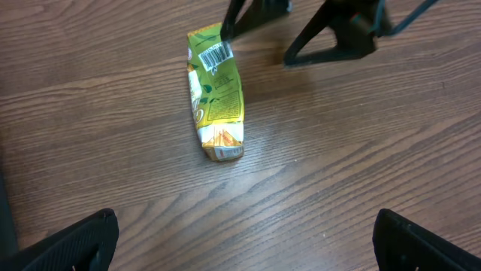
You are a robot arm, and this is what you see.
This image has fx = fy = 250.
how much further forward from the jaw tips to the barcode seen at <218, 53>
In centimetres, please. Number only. 17.9
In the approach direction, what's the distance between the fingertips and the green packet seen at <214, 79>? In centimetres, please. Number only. 16.8
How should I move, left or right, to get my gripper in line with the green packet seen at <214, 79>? left
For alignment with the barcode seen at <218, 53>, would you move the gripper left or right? left
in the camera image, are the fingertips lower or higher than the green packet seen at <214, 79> lower
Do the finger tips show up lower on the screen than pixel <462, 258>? no
